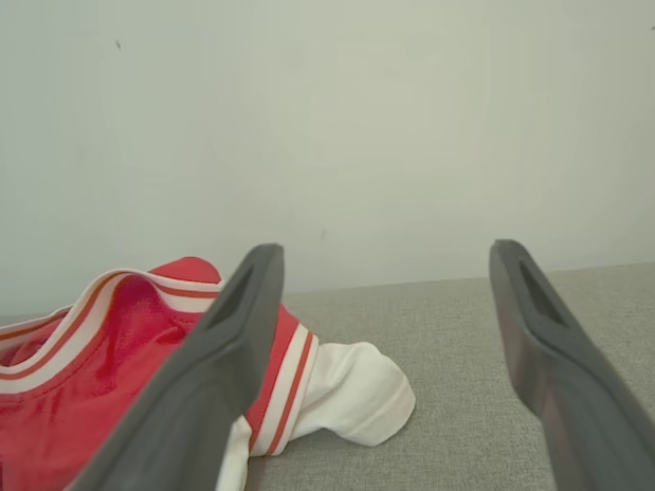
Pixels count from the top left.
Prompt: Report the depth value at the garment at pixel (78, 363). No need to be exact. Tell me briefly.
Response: The camera is separated from the garment at pixel (78, 363) by 27 centimeters.

